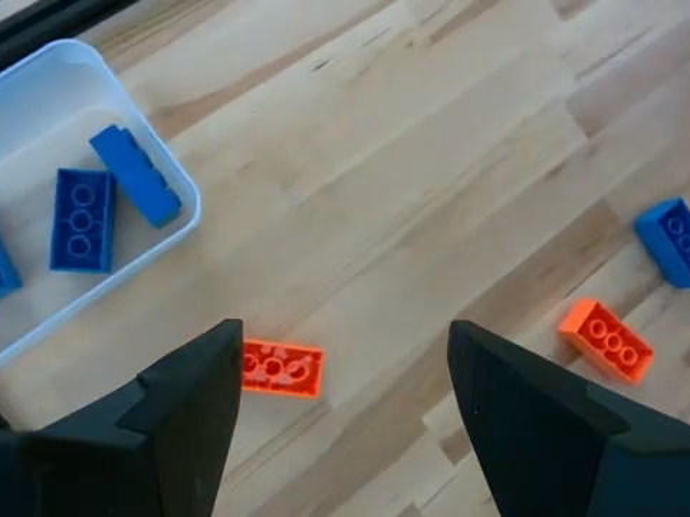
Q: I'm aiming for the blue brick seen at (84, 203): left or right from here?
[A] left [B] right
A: [A]
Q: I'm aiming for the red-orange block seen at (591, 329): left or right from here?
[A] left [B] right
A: [B]
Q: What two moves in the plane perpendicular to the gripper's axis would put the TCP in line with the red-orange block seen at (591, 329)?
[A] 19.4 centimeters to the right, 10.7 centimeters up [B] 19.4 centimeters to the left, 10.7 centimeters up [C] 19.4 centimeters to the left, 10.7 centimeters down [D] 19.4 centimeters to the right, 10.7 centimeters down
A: [D]
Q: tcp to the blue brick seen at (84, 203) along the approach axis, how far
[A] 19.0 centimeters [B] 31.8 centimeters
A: [A]
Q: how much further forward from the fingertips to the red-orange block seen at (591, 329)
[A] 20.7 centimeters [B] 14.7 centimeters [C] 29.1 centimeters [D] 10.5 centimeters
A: [A]
